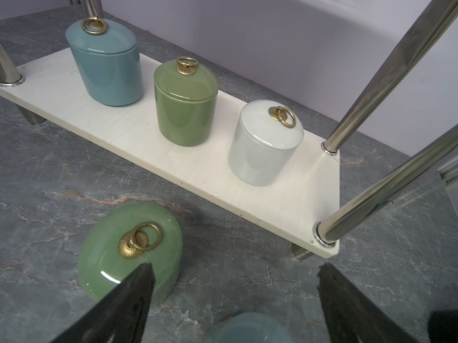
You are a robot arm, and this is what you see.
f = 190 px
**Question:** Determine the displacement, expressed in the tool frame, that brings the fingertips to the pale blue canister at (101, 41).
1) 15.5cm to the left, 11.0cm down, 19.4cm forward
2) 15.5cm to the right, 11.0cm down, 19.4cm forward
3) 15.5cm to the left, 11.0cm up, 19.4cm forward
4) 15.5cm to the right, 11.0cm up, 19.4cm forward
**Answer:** 3

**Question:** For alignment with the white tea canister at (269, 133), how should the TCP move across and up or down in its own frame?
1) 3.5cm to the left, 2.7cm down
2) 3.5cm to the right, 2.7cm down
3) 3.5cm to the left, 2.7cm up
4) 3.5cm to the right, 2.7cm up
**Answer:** 4

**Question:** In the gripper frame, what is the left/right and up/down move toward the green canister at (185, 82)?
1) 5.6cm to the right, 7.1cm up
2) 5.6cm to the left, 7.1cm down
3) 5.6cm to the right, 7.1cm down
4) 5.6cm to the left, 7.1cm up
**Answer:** 4

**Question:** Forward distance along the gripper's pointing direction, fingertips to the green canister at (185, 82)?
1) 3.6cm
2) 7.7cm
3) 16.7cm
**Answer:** 3

